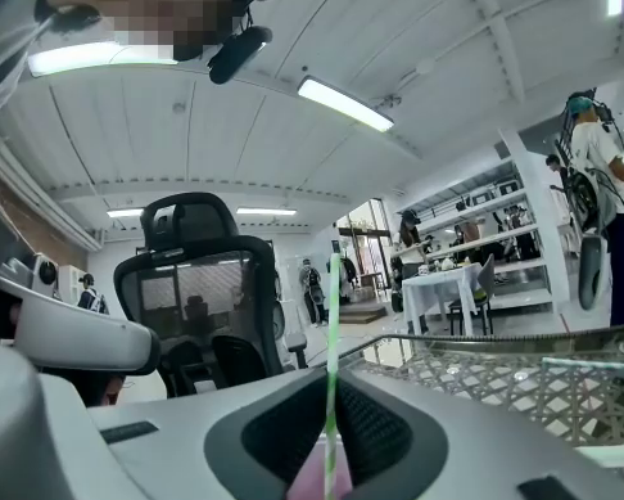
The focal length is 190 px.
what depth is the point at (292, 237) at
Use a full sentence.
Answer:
Along the camera's viewing axis, the point at (292, 237) is 4.69 m out.
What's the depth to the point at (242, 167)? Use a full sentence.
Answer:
Measured from the camera, the point at (242, 167) is 2.66 m away.
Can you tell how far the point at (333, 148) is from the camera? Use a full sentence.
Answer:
As far as I can tell, the point at (333, 148) is 2.60 m from the camera.
